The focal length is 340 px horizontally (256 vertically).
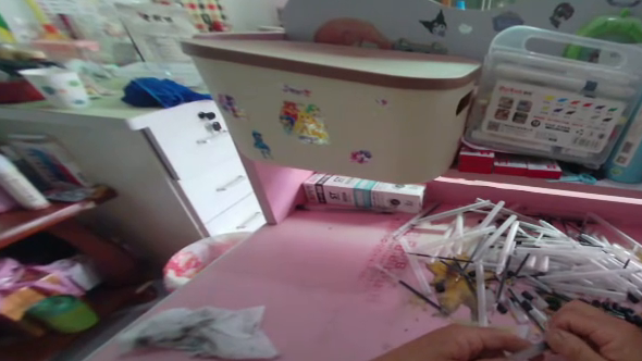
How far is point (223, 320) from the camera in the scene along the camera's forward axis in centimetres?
37.0

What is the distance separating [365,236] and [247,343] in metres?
0.20

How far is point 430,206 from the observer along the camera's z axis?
0.53m

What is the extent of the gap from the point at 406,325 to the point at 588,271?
224 mm

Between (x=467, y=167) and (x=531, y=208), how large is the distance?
21.7cm

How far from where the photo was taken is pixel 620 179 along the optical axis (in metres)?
0.29

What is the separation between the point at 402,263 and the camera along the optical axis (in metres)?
0.41

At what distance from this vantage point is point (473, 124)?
34.9 centimetres

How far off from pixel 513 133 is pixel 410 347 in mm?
282

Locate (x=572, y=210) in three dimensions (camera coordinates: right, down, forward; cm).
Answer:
(37.0, 6.0, 42.6)

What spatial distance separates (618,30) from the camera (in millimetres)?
268

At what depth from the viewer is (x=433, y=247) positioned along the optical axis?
0.43 meters

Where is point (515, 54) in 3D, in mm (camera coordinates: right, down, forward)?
(177, -165, 292)

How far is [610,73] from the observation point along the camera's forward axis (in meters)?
0.26

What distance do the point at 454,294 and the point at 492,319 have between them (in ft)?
0.18

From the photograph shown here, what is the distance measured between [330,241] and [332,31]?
0.34 meters

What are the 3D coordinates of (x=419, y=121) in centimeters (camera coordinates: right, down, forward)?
(7.8, -6.7, 28.2)

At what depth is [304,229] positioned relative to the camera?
1.715 ft
